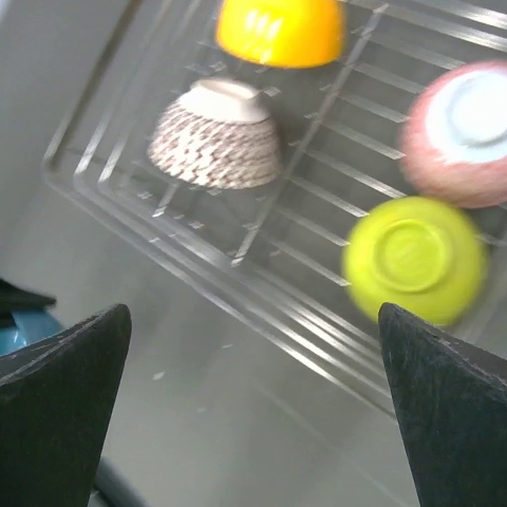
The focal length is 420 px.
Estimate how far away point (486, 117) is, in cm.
28.7
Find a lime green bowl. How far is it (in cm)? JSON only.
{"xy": [415, 256], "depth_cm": 29.3}
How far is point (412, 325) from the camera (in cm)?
12.0
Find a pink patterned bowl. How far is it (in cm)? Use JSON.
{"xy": [479, 136], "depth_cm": 28.8}
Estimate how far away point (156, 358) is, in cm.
45.2
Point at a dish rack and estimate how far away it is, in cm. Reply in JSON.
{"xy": [258, 248], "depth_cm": 42.5}
